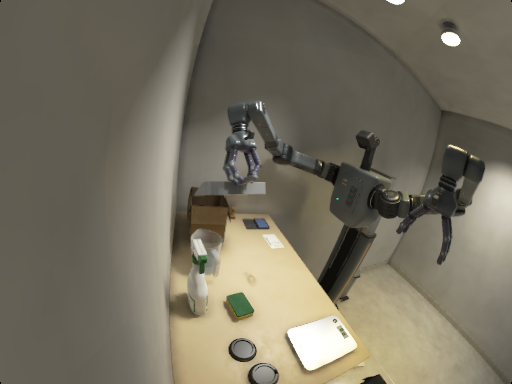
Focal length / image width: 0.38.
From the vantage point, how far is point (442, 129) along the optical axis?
1.649 meters

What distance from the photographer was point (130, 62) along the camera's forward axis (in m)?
0.108

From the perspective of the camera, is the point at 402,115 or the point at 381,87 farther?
the point at 402,115

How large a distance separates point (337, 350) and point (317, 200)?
1109 mm

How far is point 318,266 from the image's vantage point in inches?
70.17

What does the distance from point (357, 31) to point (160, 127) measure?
1594mm

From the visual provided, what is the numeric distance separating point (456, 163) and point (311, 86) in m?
0.976

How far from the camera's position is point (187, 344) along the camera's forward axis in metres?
0.405

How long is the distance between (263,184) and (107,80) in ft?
2.293

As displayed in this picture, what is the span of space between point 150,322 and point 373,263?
9.350ft

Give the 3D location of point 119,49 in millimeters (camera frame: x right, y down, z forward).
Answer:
(-94, -98, 82)

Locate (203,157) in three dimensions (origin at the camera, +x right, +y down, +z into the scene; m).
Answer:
(-0.297, -0.195, 1.046)

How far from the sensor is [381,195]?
0.742 meters

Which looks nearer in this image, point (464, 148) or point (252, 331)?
point (252, 331)

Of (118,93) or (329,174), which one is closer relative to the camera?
(118,93)

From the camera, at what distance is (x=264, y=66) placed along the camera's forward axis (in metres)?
0.934

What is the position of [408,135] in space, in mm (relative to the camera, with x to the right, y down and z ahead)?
(1606, -595, 1516)

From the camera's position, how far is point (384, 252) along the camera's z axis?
2247 millimetres

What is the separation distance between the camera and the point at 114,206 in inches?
5.24

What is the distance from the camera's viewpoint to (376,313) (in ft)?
4.959

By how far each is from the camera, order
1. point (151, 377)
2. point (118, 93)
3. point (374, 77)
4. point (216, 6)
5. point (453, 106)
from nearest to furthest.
1. point (118, 93)
2. point (151, 377)
3. point (216, 6)
4. point (374, 77)
5. point (453, 106)

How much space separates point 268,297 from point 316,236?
1047mm

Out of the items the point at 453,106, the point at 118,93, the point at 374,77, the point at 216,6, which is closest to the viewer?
the point at 118,93
